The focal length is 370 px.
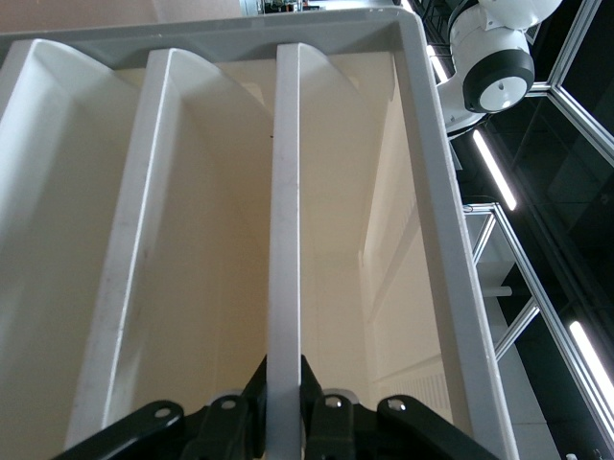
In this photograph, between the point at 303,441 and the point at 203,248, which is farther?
the point at 203,248

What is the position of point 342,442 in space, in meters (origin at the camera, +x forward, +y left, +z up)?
(0.091, -0.008, -0.051)

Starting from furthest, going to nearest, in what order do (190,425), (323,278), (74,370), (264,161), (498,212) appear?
(498,212), (323,278), (264,161), (74,370), (190,425)

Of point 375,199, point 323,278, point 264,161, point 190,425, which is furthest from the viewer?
point 323,278

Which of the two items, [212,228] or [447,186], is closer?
[447,186]

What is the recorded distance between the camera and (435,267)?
144 millimetres

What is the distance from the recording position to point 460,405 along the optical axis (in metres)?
0.124

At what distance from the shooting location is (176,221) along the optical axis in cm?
19.5

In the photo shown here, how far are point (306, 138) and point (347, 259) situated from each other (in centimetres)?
24.0

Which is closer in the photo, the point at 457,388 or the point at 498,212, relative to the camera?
the point at 457,388

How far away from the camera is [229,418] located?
0.108 m

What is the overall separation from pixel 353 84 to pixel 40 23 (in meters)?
0.289

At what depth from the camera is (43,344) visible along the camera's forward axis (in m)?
0.179

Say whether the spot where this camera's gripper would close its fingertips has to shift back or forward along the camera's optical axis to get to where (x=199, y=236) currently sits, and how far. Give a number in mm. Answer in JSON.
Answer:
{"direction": "forward", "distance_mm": 60}

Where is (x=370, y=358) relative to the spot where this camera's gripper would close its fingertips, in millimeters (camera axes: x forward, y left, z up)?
(246, -78, -76)

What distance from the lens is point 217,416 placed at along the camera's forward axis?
0.109 meters

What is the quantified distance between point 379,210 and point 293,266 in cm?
19.3

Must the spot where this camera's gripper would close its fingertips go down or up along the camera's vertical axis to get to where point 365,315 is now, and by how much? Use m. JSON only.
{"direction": "down", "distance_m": 0.035}

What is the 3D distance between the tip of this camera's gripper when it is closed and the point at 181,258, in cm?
8.4

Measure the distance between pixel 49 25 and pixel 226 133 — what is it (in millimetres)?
230

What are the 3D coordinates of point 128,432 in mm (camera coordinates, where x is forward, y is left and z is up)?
(103, 51, -56)

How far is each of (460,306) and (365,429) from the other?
0.054m

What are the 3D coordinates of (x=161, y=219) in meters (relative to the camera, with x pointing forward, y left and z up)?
(0.179, 0.072, 0.007)

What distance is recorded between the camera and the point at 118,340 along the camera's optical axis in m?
0.140

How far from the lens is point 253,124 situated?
239 millimetres

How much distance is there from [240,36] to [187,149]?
6.8cm

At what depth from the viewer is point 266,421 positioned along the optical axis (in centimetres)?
12.7
